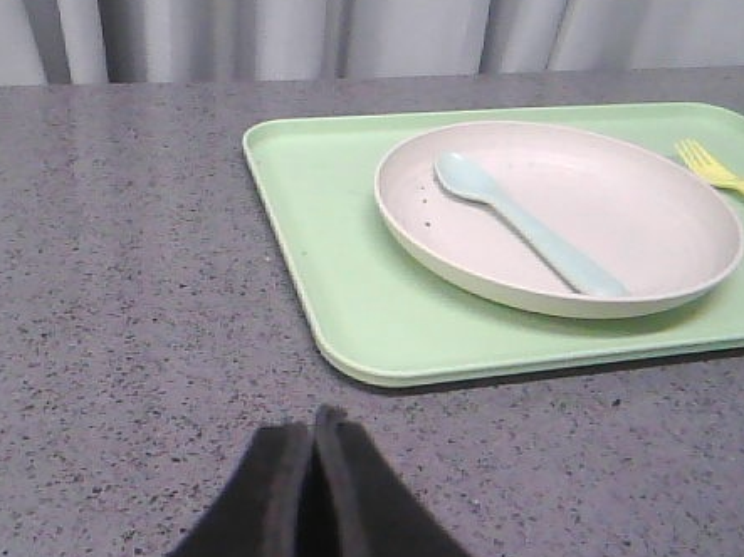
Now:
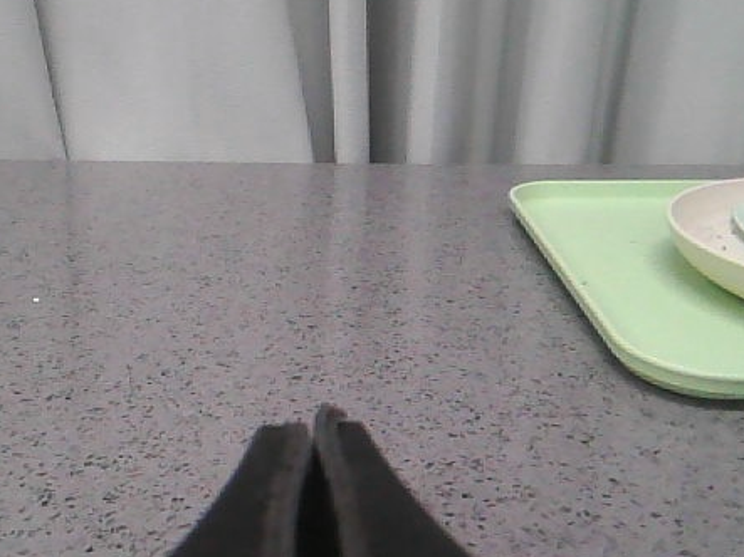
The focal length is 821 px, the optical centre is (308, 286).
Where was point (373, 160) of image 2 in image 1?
[111, 77]
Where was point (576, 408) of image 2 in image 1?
[285, 410]
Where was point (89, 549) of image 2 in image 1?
out of view
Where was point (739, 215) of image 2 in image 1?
[439, 165]
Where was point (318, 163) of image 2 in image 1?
[51, 85]
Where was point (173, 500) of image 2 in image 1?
out of view
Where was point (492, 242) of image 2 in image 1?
[226, 199]
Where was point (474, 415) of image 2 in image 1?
[196, 432]
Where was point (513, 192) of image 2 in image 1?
[246, 137]
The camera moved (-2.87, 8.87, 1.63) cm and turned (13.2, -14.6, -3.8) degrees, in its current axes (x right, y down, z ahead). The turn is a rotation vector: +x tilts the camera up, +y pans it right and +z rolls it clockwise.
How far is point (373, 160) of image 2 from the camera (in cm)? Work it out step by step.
In image 1: (111, 77)
Lens distortion: small
With the camera's turn undone = (111, 77) rotated by (-13.2, 14.6, 3.8) degrees = (335, 269)
Disparity in y = 269 - 160 = 109 px
Pixels from centre = 269 - 286 = -17 px
Depth = (focal length * move down - pixels from centre * move ahead) / disparity = (821 * 8.87 - (-17) * 1.63) / 109 = (7282.27 - (-27.71)) / 109 = 7309.98 / 109 = 67.1 cm
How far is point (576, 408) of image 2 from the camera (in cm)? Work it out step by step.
In image 1: (285, 410)
Lens distortion: small
With the camera's turn undone = (285, 410) rotated by (-13.2, 14.6, 3.8) degrees = (488, 626)
Disparity in y = 626 - 408 = 218 px
Pixels from centre = 626 - 286 = 340 px
Depth = (focal length * move down - pixels from centre * move ahead) / disparity = (821 * 8.87 - 340 * 1.63) / 218 = (7282.27 - 554.2) / 218 = 6728.07 / 218 = 30.9 cm
